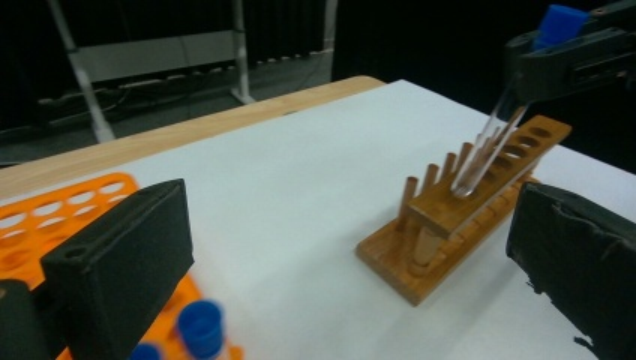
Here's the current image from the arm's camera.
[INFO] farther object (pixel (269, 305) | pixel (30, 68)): Pixel (30, 68).
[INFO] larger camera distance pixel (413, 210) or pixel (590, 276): Pixel (413, 210).
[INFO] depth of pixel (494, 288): 27 cm.
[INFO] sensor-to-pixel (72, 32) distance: 154 cm.
